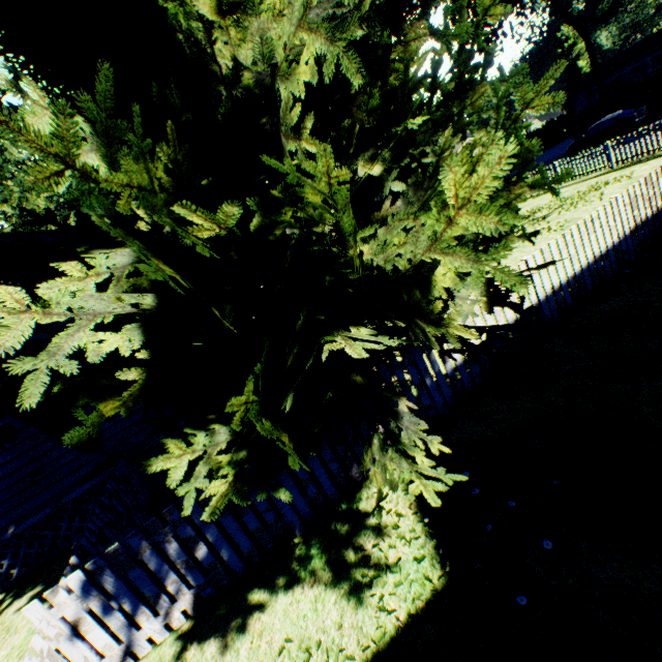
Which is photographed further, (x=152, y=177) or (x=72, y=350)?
(x=72, y=350)

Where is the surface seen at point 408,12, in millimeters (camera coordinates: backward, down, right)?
(-2830, -2720, 659)

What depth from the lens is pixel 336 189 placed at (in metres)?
2.08

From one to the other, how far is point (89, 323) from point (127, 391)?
0.66 meters

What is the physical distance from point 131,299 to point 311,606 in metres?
3.80

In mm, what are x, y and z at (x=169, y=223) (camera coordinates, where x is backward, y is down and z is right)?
(-2270, -734, -1110)

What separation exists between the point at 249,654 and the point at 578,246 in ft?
27.1

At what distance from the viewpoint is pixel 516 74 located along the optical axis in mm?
3441

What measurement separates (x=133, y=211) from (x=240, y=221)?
5.08 ft

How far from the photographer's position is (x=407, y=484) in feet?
15.2

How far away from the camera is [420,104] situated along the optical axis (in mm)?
3928

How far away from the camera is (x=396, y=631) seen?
3098 mm

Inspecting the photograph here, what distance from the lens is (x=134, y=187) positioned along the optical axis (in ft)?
6.72

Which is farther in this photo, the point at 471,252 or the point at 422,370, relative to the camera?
the point at 422,370

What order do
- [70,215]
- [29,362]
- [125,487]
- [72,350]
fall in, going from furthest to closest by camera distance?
[70,215]
[125,487]
[72,350]
[29,362]

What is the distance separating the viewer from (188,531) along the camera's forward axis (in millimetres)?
4145

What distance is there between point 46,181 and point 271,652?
15.0 ft

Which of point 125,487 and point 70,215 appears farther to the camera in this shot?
point 70,215

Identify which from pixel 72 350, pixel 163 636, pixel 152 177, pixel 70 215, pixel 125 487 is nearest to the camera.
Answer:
pixel 152 177

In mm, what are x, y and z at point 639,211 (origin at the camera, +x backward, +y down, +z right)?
(-7180, -2591, 6697)

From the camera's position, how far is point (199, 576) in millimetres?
4234

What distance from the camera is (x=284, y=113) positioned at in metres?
3.00

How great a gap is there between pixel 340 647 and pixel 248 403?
110 inches
